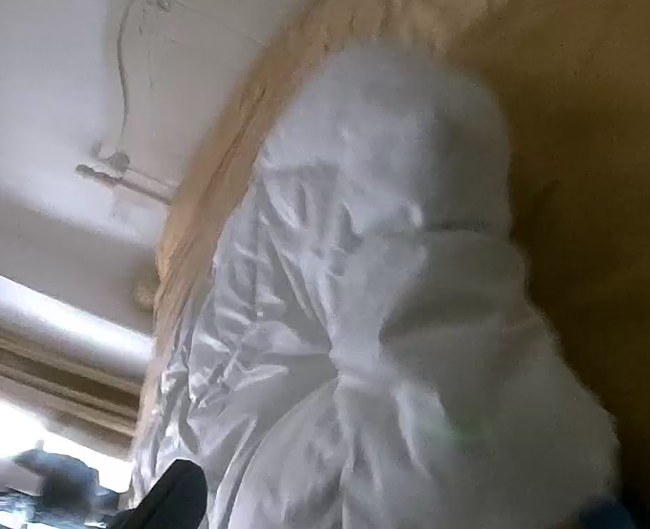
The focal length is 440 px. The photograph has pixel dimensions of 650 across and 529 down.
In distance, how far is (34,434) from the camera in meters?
1.441

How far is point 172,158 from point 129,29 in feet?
1.755

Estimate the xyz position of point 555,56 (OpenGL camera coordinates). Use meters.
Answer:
(0.098, 0.099, -0.164)

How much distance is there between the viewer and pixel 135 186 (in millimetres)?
1632

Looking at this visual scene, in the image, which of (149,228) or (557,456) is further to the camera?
(149,228)

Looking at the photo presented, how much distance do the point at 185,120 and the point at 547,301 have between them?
159.1 cm

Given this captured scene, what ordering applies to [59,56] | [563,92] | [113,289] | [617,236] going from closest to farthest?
[617,236] < [563,92] < [59,56] < [113,289]

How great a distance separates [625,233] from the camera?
0.355 feet

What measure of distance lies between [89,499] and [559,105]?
66.50 inches

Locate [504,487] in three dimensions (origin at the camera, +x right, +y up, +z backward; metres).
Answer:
(0.035, -0.044, -0.074)

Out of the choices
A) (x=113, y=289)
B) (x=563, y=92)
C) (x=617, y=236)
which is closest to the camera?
(x=617, y=236)

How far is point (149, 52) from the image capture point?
1315 millimetres

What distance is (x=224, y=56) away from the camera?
1.385 metres

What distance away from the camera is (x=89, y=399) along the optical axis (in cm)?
152.3

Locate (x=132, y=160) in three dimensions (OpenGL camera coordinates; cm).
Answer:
(-74.0, 41.6, -155.6)

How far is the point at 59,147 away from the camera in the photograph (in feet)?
4.723

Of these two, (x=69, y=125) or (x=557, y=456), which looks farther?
(x=69, y=125)

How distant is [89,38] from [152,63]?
0.262 m

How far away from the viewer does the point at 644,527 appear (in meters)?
0.057

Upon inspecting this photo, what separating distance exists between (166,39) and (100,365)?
1306 millimetres

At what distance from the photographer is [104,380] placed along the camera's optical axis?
159.2 cm

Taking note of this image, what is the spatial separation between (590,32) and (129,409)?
183.5 centimetres

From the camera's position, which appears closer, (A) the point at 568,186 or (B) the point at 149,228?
(A) the point at 568,186
